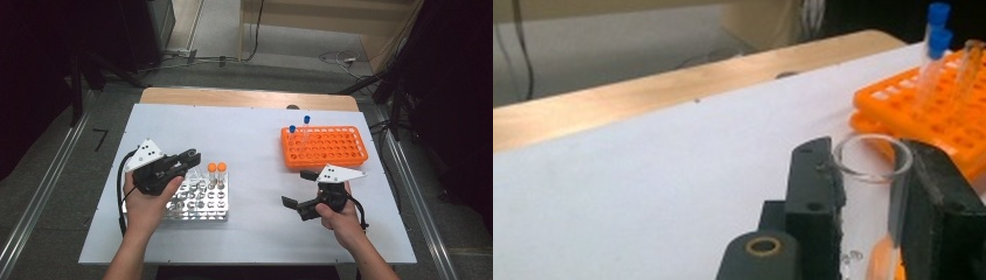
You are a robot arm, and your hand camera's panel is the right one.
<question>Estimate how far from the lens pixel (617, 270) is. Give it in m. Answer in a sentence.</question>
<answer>Its depth is about 0.29 m.</answer>
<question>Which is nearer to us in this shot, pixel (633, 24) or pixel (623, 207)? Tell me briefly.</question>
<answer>Pixel (623, 207), by the look of it.</answer>
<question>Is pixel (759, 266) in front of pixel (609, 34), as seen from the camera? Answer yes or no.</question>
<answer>yes</answer>
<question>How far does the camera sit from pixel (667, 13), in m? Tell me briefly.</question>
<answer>Roughly 2.48 m.</answer>
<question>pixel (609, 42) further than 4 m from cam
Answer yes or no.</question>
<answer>no</answer>
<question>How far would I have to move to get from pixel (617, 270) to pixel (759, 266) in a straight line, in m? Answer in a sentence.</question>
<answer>They're about 0.24 m apart.</answer>
